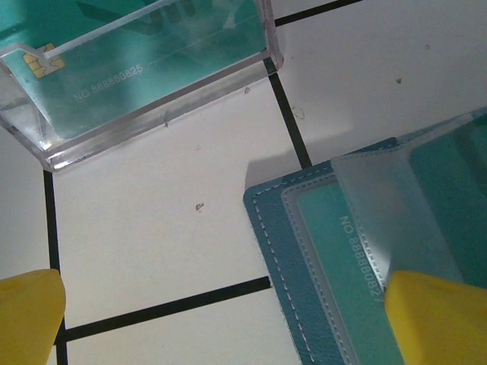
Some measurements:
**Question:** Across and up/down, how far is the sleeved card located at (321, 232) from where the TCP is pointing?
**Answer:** 0.031 metres to the right, 0.007 metres up

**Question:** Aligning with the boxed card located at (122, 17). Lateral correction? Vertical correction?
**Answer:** 0.034 metres to the left, 0.069 metres up

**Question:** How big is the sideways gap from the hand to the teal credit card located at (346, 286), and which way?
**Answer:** 0.037 metres to the right

